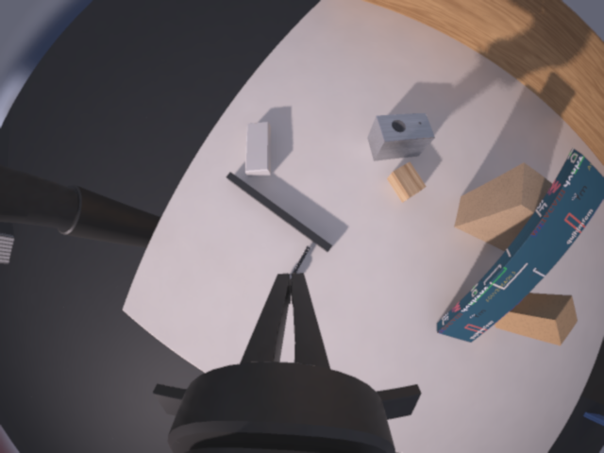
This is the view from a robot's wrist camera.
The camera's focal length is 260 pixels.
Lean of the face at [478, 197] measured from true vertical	0°
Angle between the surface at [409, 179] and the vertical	90°
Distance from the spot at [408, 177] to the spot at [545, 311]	9.1 inches
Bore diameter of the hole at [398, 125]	0.7 inches
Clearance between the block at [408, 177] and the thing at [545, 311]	7.6 inches
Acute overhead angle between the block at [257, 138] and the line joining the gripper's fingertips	90°
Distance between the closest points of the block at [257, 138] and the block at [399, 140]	5.1 inches
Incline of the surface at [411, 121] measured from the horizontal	0°
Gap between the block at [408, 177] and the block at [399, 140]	0.6 inches
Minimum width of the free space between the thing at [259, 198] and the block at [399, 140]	4.8 inches
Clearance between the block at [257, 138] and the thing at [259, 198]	0.4 inches
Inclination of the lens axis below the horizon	81°
